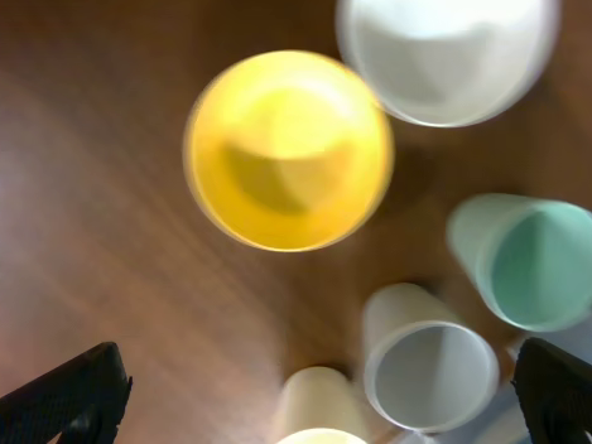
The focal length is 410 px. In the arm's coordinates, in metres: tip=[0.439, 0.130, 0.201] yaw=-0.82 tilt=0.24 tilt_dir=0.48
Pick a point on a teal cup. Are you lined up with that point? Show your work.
Teal cup: pixel (533, 246)
Where the gripper would land: (305, 199)
Offset right in the picture ~ 0.145 m
Offset up in the picture ~ -0.022 m
Picture right, in the arm's axes = (cos(yaw), sin(yaw)) = (cos(-0.82), sin(-0.82)) = (0.682, -0.731)
Picture up, in the arm's axes = (-sin(yaw), cos(yaw)) = (0.731, 0.682)
Move = offset right * picture right + offset up * picture up = 0.145 * (0.682, -0.731) + (-0.022) * (0.731, 0.682) = (0.083, -0.121) m
New position = tip + move = (0.439, 0.130) + (0.083, -0.121) = (0.522, 0.009) m
Length of the move = sqrt(0.083**2 + (-0.121)**2) = 0.147 m
Lined up (within 0.02 m)? 0.147 >= 0.02, so no
